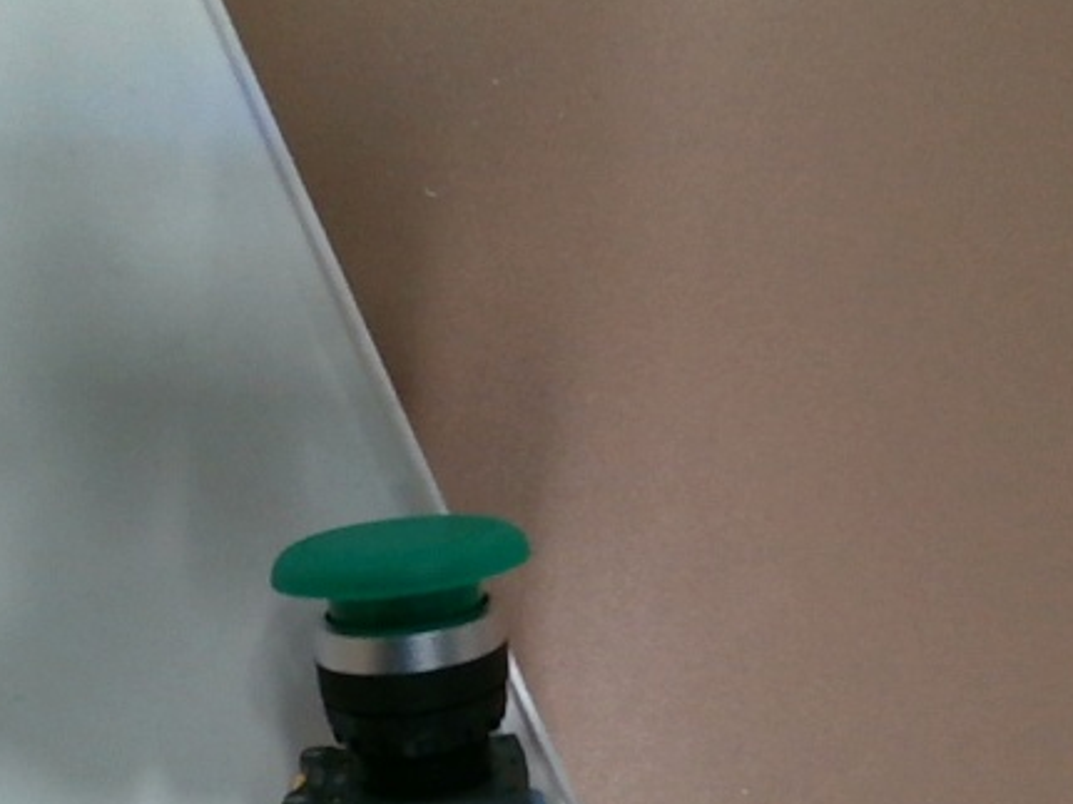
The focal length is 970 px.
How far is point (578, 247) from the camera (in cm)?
24.0
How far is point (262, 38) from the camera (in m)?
0.229
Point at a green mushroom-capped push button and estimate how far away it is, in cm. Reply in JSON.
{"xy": [397, 573], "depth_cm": 14.5}
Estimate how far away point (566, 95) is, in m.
0.237
